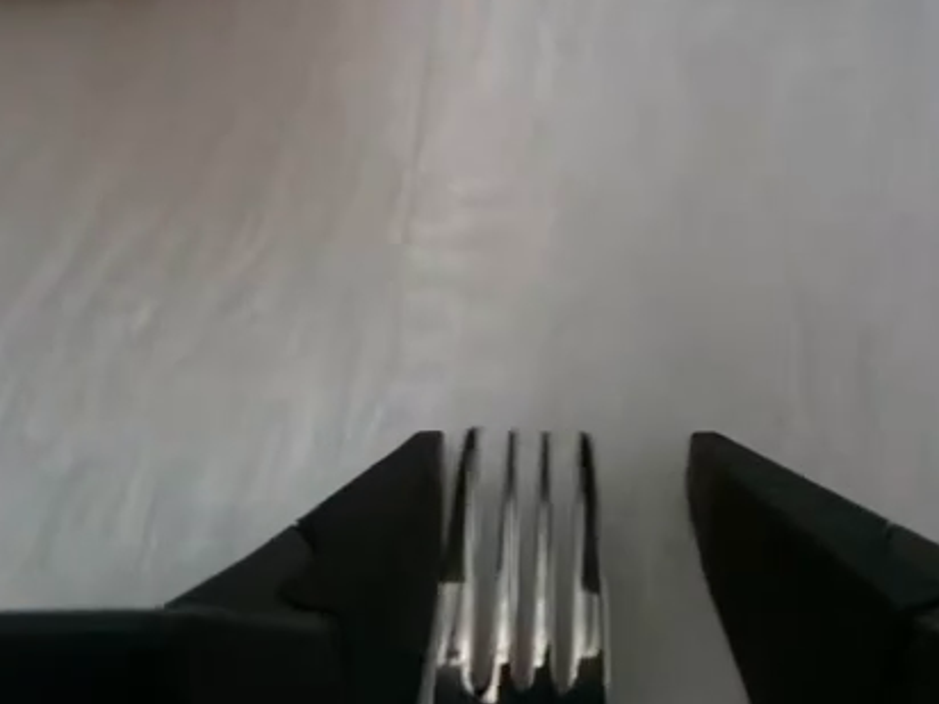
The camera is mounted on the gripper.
(1) How far across, left or right, is the fork from the jaws (cm)? Reply in plain English.
Solution: The lateral shift required before the jaws line up with the fork is 0.7 cm to the left.
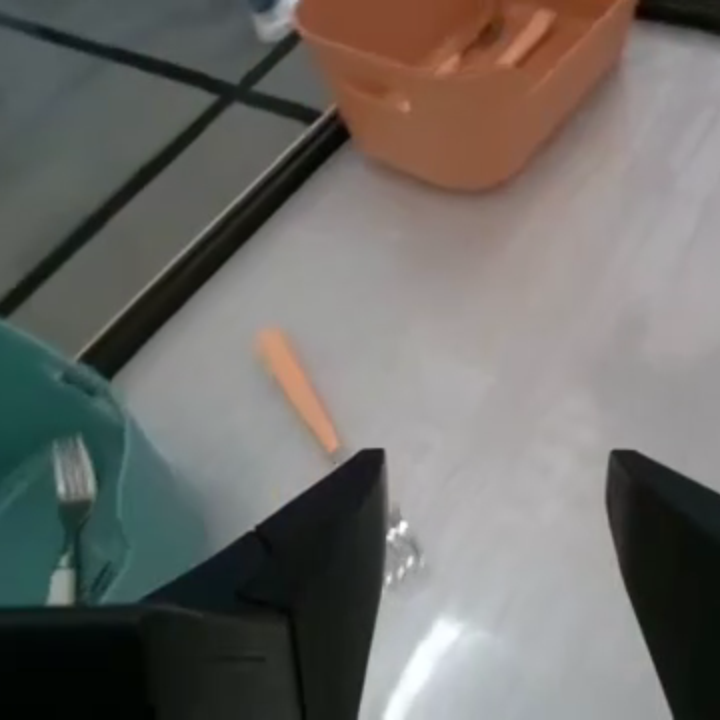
(2) How far across, left or right, is the fork at [69, 453] from the jaws (cm)? Reply in plain English.
Solution: The lateral shift required before the jaws line up with the fork at [69, 453] is 25.0 cm to the left.
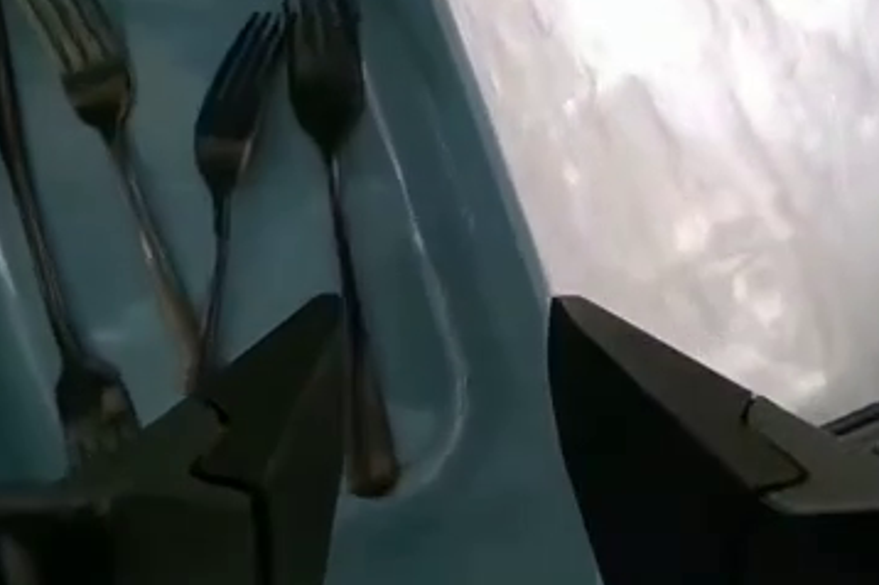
(3) How far across, left or right, is the black fork at [236, 92] from the jaws (cm)? Reply in plain English.
Solution: The lateral shift required before the jaws line up with the black fork at [236, 92] is 5.5 cm to the left.
